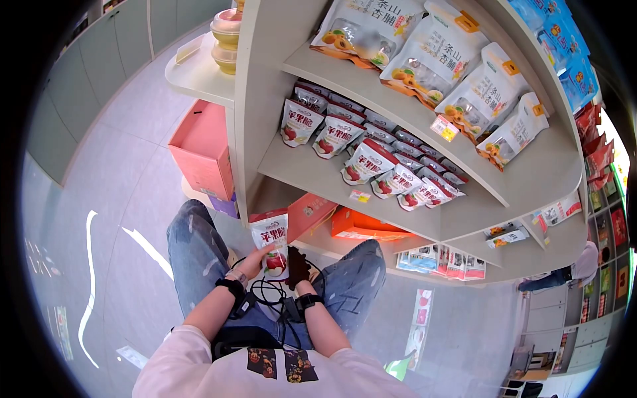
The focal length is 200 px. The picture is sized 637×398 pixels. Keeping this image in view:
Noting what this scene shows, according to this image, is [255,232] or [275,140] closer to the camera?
[255,232]

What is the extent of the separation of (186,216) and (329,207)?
1.766 ft

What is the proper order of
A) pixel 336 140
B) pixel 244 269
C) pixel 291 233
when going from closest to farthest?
pixel 244 269 → pixel 336 140 → pixel 291 233

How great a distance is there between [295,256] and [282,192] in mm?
374

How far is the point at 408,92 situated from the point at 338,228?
66.1 cm

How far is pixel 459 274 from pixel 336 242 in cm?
88.4

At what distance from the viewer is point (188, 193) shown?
29.63 inches

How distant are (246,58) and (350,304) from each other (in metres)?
0.55

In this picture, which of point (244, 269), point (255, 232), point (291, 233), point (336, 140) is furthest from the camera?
point (291, 233)

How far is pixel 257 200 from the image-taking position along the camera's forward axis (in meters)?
0.88

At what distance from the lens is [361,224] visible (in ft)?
2.64

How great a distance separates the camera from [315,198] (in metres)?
0.80

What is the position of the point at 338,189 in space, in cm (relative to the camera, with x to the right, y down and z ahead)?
(1.8, -4.6, 67.5)

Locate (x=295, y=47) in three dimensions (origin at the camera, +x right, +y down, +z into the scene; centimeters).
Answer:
(-7.6, -31.6, 31.7)

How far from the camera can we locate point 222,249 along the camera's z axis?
21.07 inches

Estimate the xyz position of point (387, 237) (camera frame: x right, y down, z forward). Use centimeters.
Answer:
(26.3, 16.5, 96.4)

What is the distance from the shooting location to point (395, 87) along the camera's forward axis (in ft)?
1.37

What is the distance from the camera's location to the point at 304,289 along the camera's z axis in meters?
0.48

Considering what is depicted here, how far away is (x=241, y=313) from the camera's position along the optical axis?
39.6cm

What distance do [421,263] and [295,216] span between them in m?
0.74

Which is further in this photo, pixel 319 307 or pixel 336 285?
pixel 336 285

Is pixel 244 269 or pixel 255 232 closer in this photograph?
pixel 244 269

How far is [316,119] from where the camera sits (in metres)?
0.55
